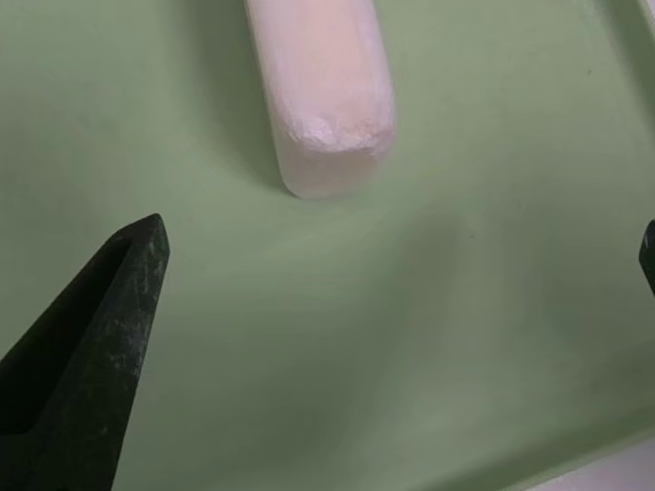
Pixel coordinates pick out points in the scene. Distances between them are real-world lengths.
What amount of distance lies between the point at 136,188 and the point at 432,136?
0.296ft

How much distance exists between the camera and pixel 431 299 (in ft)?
0.627

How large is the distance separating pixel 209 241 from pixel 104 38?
0.229ft

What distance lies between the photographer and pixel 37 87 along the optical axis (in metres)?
0.194

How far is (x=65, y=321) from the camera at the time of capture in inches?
3.63

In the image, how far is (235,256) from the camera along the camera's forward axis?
0.624 ft

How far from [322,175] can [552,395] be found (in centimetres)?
9.7

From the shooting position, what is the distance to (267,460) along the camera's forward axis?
184 mm

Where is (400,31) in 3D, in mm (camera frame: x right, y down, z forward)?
(23, -67, 201)

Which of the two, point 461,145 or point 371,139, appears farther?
point 461,145

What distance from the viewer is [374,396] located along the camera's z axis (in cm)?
18.7

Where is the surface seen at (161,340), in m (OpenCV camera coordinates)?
(-0.048, 0.028, 0.187)

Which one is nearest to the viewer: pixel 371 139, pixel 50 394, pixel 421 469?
pixel 50 394

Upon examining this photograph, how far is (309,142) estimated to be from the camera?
137 mm

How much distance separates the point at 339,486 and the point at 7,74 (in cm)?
15.6

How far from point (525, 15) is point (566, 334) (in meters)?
0.102

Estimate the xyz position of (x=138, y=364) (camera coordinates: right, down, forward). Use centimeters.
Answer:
(-3.1, 2.0, 10.7)

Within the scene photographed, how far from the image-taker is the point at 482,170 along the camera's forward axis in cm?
19.6

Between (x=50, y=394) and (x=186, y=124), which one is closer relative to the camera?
(x=50, y=394)

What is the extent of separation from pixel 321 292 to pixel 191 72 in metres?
0.077

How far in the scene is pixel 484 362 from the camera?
189mm

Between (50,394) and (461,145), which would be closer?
(50,394)

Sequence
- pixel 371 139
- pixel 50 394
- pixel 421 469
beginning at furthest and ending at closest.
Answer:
pixel 421 469, pixel 371 139, pixel 50 394
